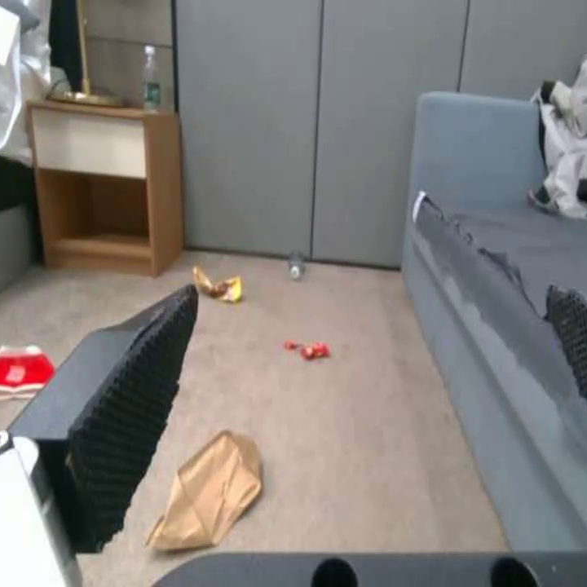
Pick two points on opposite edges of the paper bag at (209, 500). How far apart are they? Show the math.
True size: about 12.7 cm
Endpoints: (177, 474), (235, 522)
Apparent size = sqrt((235 - 177)^2 + (522 - 474)^2) = 75 px
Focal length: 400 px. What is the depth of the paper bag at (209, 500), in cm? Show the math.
Depth = focal length * true size / apparent size = 400 * 12.7 / 75 = 67.7 cm
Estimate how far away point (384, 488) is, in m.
0.739
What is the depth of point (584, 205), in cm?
130.2
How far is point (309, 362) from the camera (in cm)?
109.4
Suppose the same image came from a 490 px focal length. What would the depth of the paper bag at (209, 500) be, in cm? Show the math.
Depth = focal length * true size / apparent size = 490 * 12.7 / 75 = 83.0 cm
